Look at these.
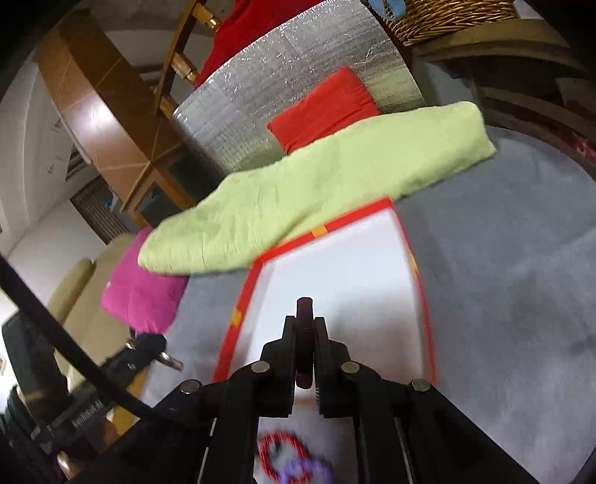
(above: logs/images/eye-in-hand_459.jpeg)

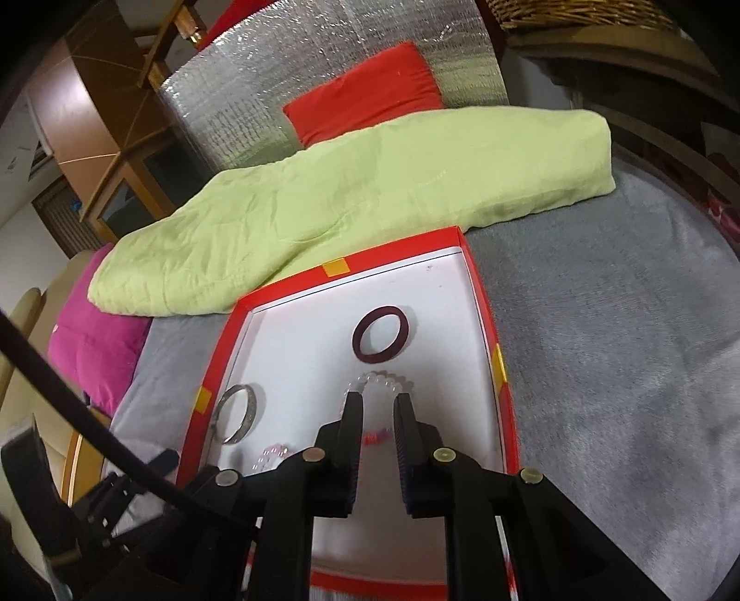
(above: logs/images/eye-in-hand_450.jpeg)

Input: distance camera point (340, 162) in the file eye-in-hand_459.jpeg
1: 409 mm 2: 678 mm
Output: 1
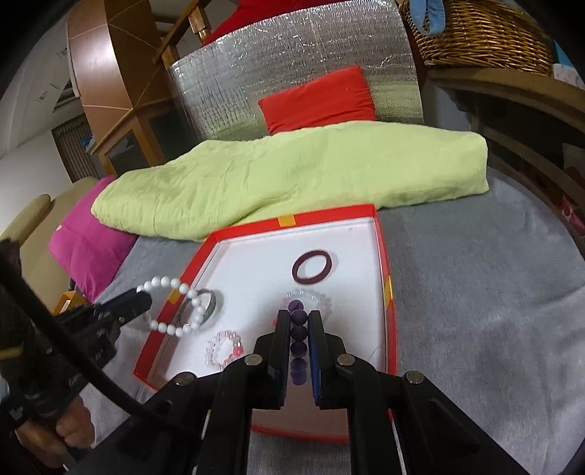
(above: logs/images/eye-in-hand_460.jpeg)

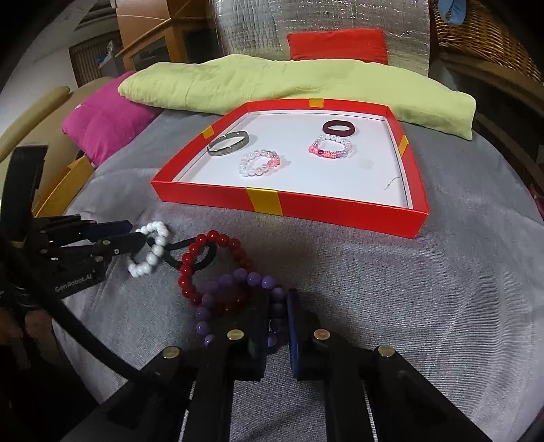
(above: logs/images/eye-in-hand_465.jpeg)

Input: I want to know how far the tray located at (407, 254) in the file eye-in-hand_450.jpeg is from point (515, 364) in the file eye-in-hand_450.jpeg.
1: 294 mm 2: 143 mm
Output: 2
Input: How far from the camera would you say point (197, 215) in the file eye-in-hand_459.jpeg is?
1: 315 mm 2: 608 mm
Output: 2
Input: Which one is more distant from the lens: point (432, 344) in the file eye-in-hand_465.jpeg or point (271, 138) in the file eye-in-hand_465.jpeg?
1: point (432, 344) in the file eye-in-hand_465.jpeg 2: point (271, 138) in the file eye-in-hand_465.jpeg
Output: 2
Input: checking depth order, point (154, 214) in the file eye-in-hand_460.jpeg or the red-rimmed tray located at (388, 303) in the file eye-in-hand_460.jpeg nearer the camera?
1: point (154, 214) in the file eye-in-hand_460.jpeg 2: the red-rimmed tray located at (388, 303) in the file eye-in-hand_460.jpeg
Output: 2
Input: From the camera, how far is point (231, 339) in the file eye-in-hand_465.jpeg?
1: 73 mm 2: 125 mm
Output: 1
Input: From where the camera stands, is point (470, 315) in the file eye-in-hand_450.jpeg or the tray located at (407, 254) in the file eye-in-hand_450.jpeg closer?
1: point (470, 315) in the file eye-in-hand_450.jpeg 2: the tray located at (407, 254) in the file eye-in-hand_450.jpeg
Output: 1
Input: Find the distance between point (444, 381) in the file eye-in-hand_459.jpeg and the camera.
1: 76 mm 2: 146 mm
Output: 2
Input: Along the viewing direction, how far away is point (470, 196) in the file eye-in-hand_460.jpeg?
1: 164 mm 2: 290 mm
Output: 2
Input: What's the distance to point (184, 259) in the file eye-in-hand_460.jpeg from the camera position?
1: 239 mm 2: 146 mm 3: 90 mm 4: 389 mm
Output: 4
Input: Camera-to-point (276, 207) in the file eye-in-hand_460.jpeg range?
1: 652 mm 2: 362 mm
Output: 2
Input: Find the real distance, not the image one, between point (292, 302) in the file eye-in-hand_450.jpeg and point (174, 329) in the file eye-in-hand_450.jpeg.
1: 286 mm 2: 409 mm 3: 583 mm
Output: 1
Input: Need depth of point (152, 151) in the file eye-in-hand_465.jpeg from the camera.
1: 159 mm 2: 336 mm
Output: 2
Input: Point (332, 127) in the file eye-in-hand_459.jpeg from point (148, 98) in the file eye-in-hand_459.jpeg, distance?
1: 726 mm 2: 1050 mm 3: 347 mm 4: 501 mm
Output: 2
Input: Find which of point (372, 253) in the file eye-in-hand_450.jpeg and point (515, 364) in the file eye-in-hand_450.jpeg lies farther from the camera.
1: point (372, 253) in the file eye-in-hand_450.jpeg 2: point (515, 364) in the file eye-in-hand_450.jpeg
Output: 1
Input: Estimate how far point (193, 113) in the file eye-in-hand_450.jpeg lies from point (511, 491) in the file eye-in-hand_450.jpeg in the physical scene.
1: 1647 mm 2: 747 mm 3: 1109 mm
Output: 3
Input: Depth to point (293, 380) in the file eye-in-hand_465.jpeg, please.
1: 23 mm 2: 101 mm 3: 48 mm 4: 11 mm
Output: 2
